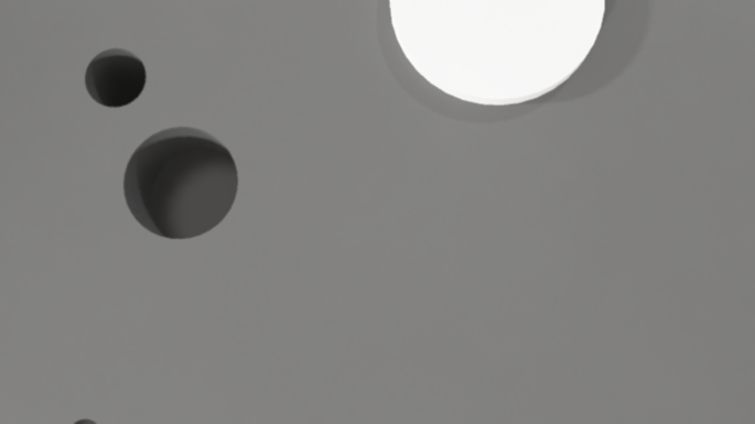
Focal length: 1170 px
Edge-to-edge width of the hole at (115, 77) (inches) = 0.6
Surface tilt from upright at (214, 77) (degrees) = 90
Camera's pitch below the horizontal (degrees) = 82
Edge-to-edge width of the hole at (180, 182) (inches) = 1.1
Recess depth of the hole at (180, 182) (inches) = 1.1
